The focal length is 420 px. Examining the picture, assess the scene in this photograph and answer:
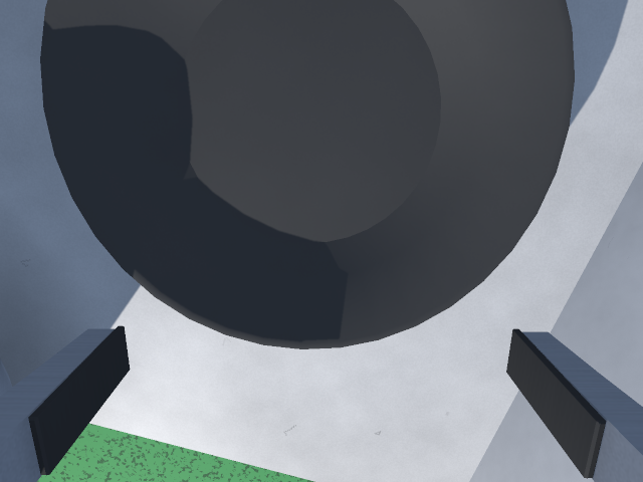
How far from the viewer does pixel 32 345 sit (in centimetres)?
19.6

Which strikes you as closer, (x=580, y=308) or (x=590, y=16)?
(x=590, y=16)

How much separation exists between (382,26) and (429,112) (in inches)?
1.41

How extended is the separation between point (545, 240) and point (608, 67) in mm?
70

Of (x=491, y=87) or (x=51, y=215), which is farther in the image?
(x=51, y=215)

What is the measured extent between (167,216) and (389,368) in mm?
121

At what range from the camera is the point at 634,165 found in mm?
171

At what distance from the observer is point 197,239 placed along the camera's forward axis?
16.9 cm

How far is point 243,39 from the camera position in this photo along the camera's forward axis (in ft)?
0.51

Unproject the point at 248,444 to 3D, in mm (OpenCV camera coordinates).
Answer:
(-37, 103, 212)

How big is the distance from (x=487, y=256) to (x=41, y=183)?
0.18 metres

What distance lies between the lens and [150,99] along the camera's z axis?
156 mm

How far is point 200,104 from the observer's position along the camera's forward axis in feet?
0.53

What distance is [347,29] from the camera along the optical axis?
0.501 ft

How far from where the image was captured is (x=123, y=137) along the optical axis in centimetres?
15.5

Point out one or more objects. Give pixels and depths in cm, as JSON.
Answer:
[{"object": "plate", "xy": [307, 151], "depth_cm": 16.6}]

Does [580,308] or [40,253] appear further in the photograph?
[580,308]

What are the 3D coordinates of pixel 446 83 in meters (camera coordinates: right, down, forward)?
(0.047, -0.059, 0.157)
